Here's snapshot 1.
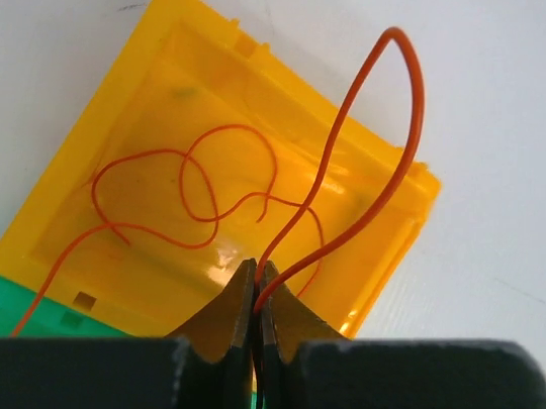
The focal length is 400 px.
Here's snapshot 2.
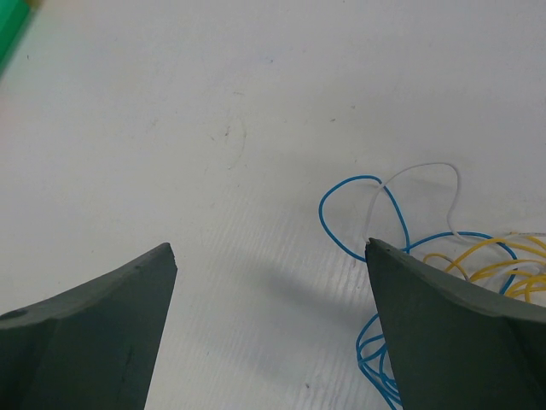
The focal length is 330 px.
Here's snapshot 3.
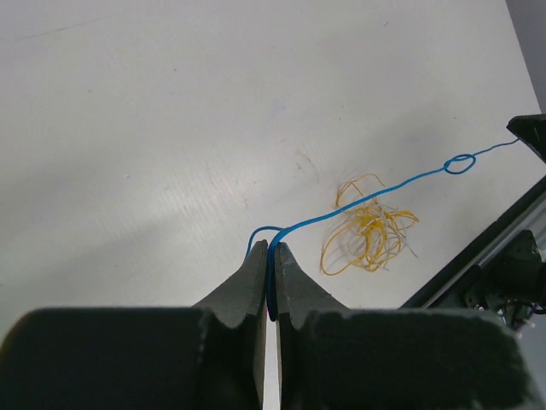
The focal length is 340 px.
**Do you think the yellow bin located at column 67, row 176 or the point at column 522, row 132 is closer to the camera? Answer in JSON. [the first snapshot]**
{"result": "yellow bin located at column 67, row 176"}

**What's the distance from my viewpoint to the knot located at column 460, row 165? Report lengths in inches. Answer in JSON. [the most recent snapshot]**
{"result_in": 20.1}

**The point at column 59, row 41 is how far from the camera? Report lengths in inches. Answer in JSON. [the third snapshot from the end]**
{"result_in": 7.7}

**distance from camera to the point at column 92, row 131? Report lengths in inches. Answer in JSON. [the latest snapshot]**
{"result_in": 12.0}

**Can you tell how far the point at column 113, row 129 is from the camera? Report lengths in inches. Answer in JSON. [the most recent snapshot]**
{"result_in": 12.2}

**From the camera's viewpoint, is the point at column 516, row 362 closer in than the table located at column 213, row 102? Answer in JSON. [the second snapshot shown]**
{"result": true}

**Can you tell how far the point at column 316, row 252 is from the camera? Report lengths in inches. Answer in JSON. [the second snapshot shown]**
{"result_in": 9.1}

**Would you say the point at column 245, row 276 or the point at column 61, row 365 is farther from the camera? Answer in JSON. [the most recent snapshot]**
{"result": "point at column 245, row 276"}

